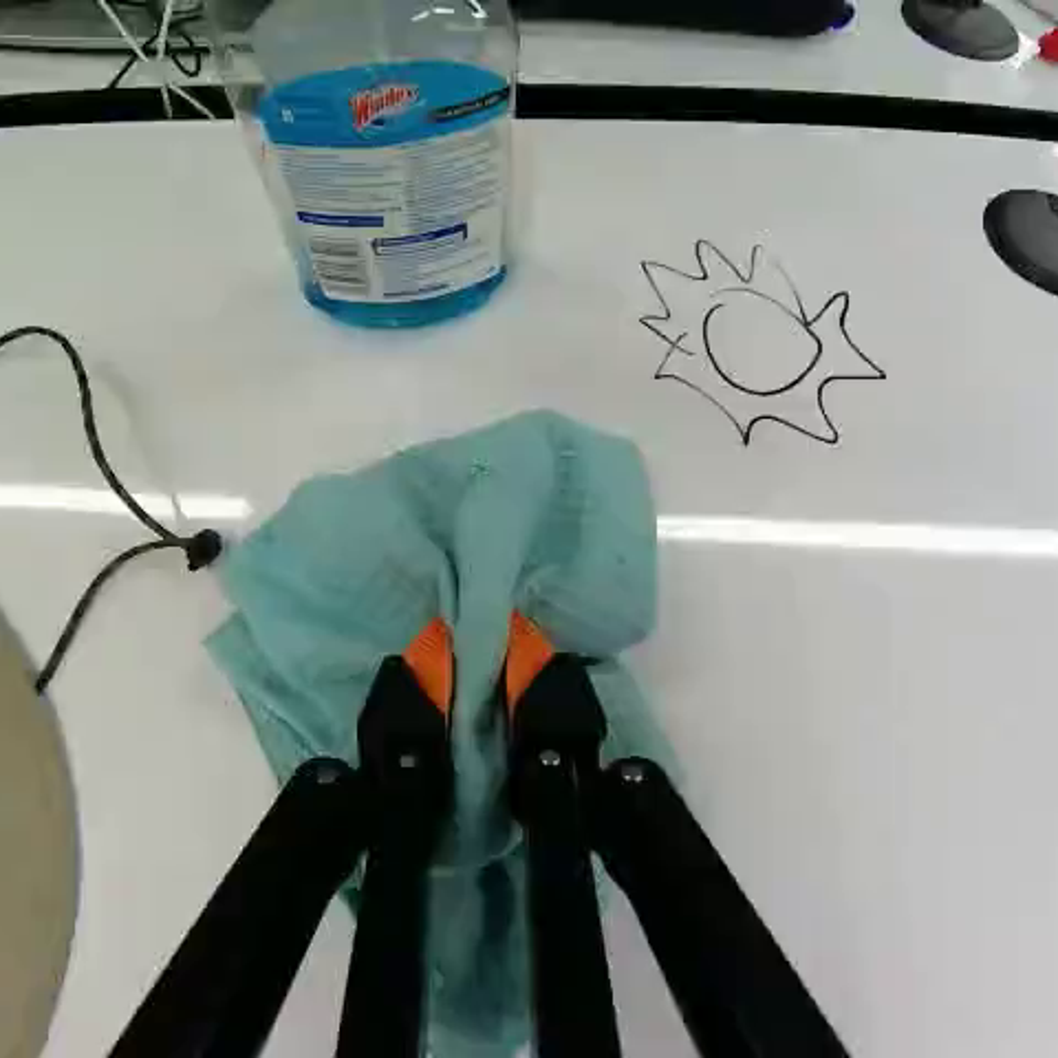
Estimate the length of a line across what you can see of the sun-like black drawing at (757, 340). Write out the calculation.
True size ≈ 12.2 cm
Endpoints: (647, 260), (827, 391)
Apparent size = √((827 - 647)² + (391 - 260)²) = 223 px
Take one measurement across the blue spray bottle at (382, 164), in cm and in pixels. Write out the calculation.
True size ≈ 10.2 cm
Endpoints: (258, 164), (510, 164)
Apparent size = 510 - 258 = 252 px
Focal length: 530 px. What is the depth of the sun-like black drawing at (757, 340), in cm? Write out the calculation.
Depth = focal length · true size / apparent size = 530 · 12.2 / 223 = 29.0 cm
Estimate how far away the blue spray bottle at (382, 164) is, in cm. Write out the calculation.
Depth = focal length · true size / apparent size = 530 · 10.2 / 252 = 21.5 cm
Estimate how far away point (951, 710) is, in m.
0.219
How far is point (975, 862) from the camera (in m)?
0.200
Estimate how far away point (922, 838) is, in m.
0.203
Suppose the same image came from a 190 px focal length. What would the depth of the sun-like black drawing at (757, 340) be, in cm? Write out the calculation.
Depth = focal length · true size / apparent size = 190 · 12.2 / 223 = 10.4 cm
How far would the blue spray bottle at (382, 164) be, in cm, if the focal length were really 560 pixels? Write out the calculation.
Depth = focal length · true size / apparent size = 560 · 10.2 / 252 = 22.7 cm
